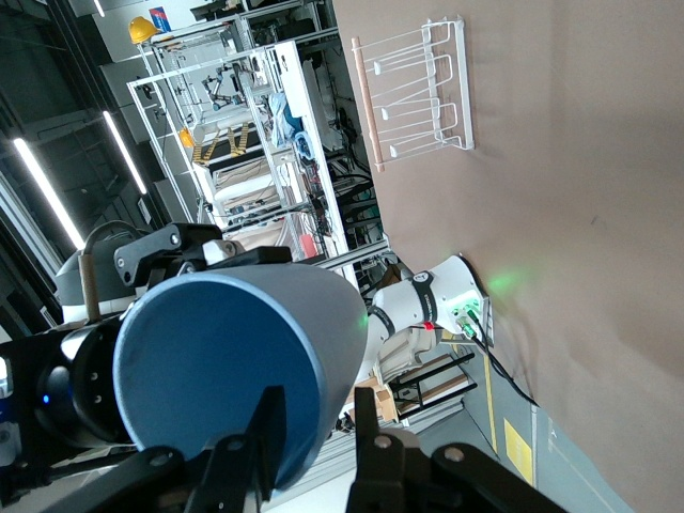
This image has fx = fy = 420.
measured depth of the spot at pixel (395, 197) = 148 cm
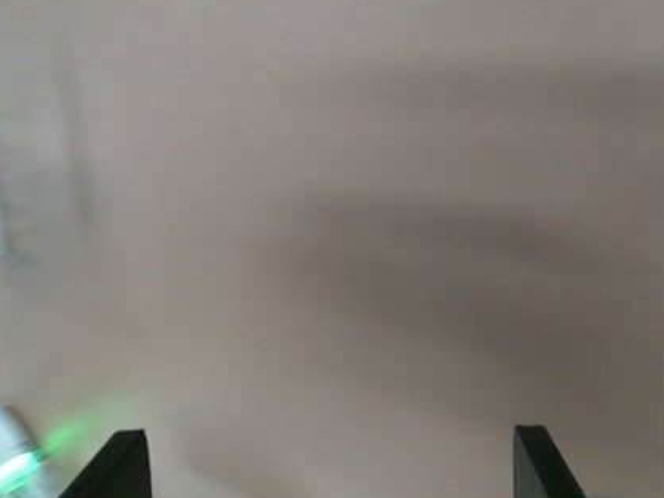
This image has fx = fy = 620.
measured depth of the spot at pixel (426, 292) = 53 cm
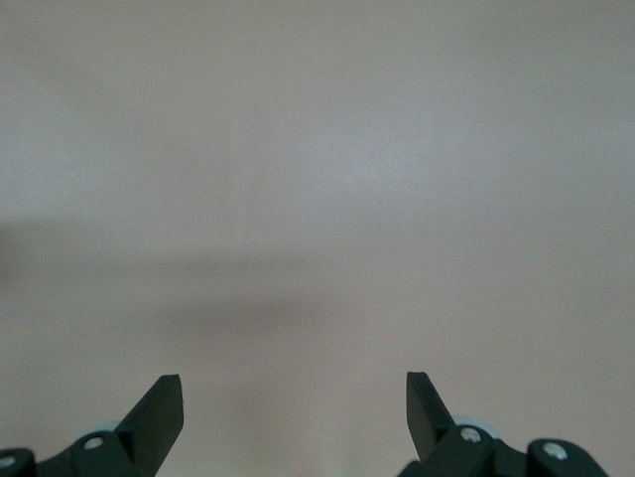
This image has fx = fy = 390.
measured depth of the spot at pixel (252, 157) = 65 cm
